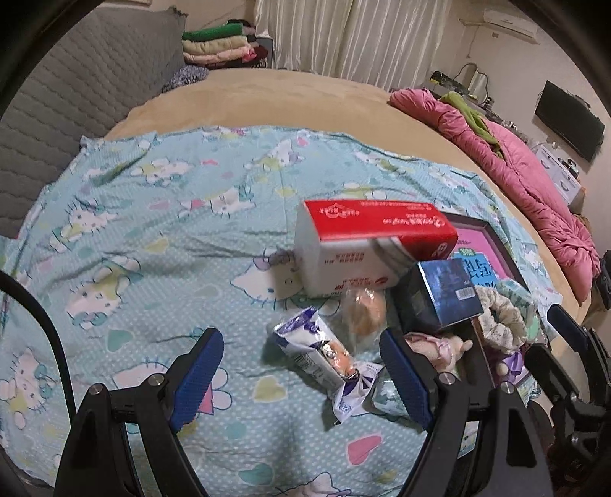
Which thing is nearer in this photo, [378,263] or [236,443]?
[236,443]

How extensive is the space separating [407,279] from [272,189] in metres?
0.242

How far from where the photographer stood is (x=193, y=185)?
0.331 metres

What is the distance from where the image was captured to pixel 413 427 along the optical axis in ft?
0.569

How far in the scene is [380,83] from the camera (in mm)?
2143

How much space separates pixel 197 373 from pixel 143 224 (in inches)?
10.45

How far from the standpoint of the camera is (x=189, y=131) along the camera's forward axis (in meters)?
0.438

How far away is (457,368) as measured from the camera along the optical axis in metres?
0.224

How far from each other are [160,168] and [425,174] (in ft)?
1.960

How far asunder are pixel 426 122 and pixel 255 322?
45.56 inches

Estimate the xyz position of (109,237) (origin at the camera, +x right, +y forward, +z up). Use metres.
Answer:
(-0.261, 0.233, 0.040)

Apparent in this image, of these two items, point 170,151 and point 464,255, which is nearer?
point 464,255

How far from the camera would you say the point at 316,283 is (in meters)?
0.229

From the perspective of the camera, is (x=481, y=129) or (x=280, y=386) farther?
(x=481, y=129)

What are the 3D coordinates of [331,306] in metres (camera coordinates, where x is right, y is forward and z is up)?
(0.030, 0.248, -0.042)

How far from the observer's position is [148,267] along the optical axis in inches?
9.05

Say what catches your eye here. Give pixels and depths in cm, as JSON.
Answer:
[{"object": "purple-white snack packet", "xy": [313, 352], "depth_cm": 19.0}, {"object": "wrapped bun", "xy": [363, 314], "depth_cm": 20.4}]

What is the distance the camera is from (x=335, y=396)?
17.8cm
